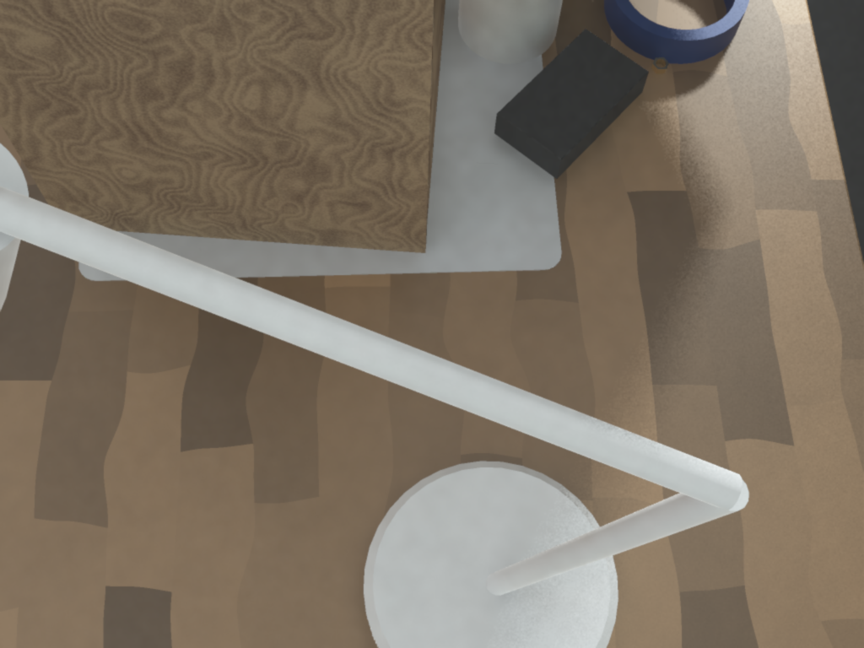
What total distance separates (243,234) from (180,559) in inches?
7.73

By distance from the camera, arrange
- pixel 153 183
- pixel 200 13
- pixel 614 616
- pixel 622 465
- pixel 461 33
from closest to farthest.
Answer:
pixel 622 465
pixel 200 13
pixel 614 616
pixel 153 183
pixel 461 33

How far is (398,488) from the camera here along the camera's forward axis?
588mm

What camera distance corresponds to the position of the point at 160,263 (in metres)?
0.299

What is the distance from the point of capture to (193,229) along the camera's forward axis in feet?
2.104

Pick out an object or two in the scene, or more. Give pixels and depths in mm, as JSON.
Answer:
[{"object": "box", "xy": [570, 103], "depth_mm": 669}]

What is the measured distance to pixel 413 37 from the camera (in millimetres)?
468

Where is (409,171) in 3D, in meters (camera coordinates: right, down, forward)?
(-0.012, -0.081, 0.567)

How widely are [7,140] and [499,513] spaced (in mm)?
393

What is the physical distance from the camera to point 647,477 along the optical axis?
324 millimetres

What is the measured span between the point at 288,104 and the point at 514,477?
22.9 cm

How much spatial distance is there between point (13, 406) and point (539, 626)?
31.8cm

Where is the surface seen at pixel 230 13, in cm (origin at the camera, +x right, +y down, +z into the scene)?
(-8.8, -13.5, 46.1)

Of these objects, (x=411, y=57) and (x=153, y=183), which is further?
(x=153, y=183)

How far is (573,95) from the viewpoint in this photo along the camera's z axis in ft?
2.203

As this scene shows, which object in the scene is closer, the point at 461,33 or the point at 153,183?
the point at 153,183

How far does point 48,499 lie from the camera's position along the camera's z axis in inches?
22.88

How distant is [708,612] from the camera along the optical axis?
1.847 feet
